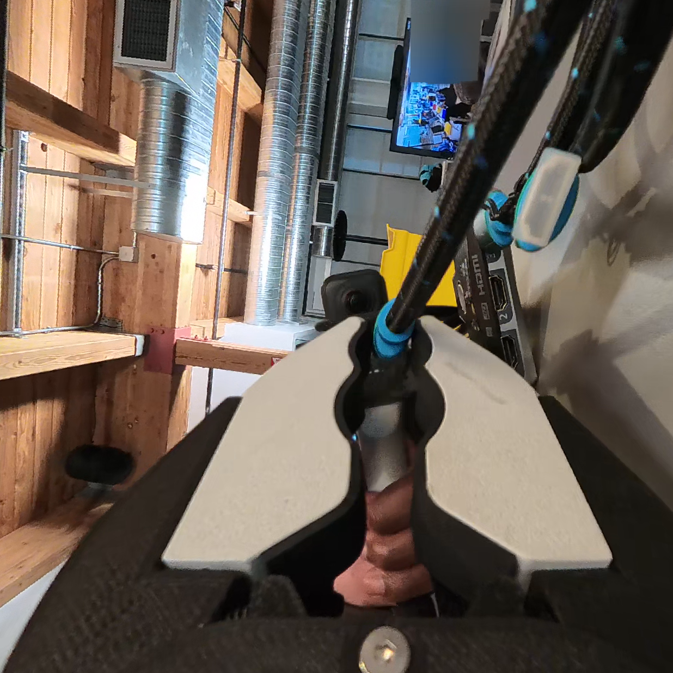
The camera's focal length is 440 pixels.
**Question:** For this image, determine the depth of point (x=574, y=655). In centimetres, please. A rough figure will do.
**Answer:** 4

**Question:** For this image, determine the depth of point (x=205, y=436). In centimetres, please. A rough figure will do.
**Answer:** 9

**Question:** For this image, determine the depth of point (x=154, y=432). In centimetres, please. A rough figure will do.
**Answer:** 348

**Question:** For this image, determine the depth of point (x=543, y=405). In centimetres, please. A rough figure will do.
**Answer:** 9

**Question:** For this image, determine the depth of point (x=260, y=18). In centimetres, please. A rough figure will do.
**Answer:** 518

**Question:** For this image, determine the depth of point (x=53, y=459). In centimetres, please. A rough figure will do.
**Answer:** 318

